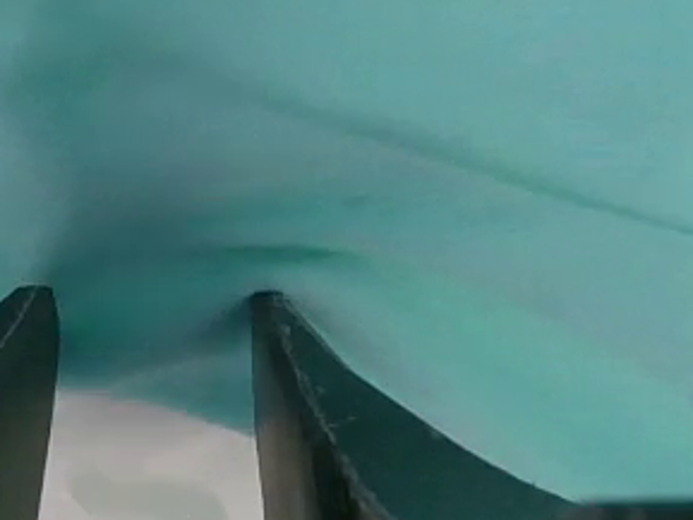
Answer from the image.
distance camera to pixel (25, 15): 140 mm
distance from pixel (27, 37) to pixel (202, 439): 82 mm
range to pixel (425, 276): 171 mm
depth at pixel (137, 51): 144 mm
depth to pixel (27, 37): 142 mm
